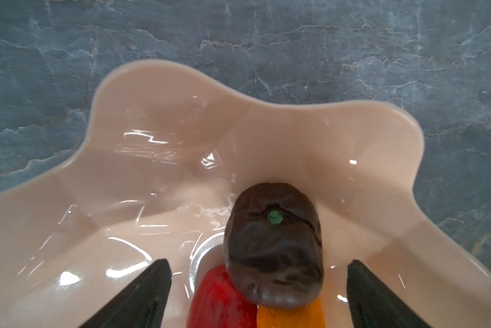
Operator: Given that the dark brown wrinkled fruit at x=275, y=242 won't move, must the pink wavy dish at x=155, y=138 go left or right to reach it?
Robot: right
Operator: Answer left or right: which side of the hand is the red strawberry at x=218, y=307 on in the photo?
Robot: left
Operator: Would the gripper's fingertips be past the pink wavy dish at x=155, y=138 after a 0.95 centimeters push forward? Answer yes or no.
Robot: no
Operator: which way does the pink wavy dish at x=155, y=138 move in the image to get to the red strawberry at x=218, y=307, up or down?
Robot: down
